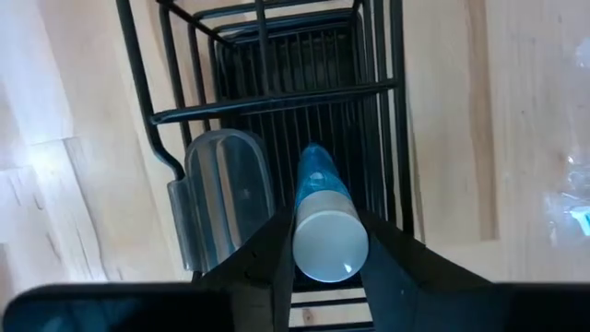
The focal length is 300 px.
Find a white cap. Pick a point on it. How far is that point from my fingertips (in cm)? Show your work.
Where the fingertips would meet: pixel (325, 221), depth ≈ 11.0 cm
White cap: pixel (328, 230), depth ≈ 8.7 cm
Ahead = object depth - fingertip depth = 8.7 - 11.0 = -2.3 cm
Right of the fingertips ≈ -0.1 cm
Down from the fingertips ≈ -0.1 cm
Straight-line distance = sqrt(ahead^2 + right^2 + down^2) = sqrt((-2.3)^2 + (-0.1)^2 + (-0.1)^2) = 2.3 cm
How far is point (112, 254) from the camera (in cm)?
22.6
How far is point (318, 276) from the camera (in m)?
0.089
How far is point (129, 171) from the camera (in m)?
0.218
